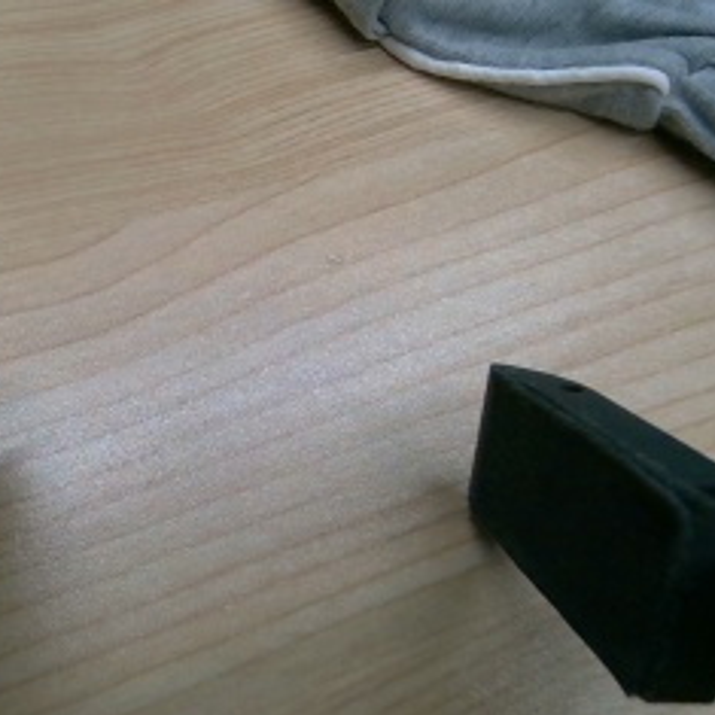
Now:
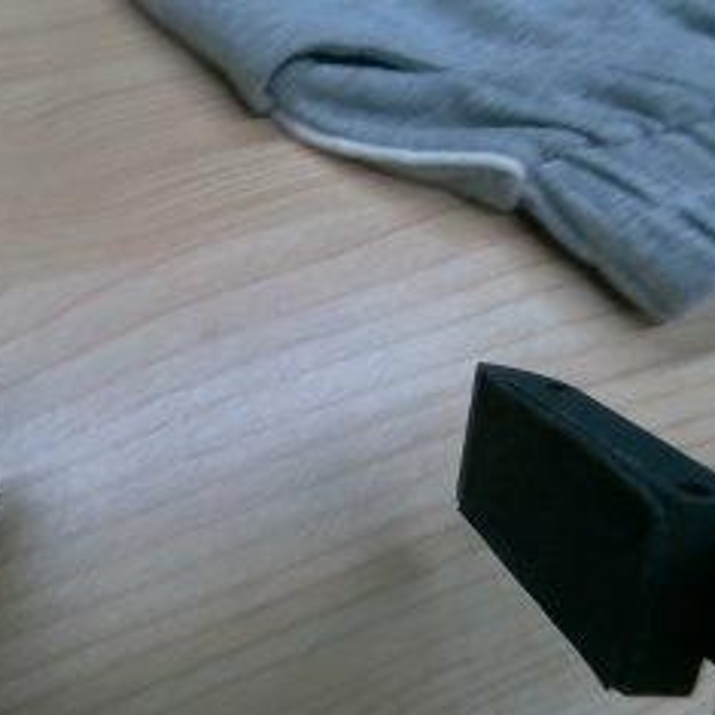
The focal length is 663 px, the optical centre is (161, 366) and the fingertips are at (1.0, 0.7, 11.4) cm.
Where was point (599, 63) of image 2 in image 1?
out of view
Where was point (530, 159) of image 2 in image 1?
[676, 70]
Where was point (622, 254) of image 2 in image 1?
out of view
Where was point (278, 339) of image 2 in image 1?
[408, 265]
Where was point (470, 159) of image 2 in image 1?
[607, 73]
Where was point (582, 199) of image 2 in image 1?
out of view
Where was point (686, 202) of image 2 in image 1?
out of view
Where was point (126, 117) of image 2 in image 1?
[231, 52]
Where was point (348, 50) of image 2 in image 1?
out of view
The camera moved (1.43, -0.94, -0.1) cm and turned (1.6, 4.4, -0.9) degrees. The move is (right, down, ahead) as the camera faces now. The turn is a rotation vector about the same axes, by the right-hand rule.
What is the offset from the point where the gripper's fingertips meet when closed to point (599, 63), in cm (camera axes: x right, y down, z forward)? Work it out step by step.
Same point in image 1: out of view, so can't triangulate
Depth ≈ 16.0 cm
Right of the camera ≈ 10.7 cm
Down from the camera ≈ -7.4 cm
From the fingertips = (right, down, depth) - fingertips = (10.7, -7.4, 16.0) - (1.0, 0.7, 11.4) = (9.7, -8.1, 4.6) cm
If I closed now, would that point be between the fingertips? no
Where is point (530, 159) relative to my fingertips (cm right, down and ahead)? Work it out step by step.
Same point in image 1: (676, 70)
Lens distortion: small
With the camera's turn undone = (676, 70) rotated by (-1.6, -4.4, 0.9) degrees = (598, 114)
Parallax in x = 598 - 530 = 68 px
Pixels from centre = 598 - 161 = 437 px
Depth = (focal length * move right - pixels from centre * move ahead) / parallax = (663 * 1.43 - 437 * (-0.1)) / 68 = (948.09 - (-43.7)) / 68 = 991.79 / 68 = 14.6 cm
Right of the camera = (x - centre x) * depth / focal length = (530 - 161) * 14.6 / 663 = 8.1 cm
Down from the camera = (y - centre y) * depth / focal length = (159 - 366) * 14.6 / 663 = -4.6 cm
From the fingertips = (right, down, depth) - fingertips = (8.1, -4.6, 14.6) - (1.0, 0.7, 11.4) = (7.1, -5.3, 3.2) cm
If I closed now, would that point be between the fingertips? no
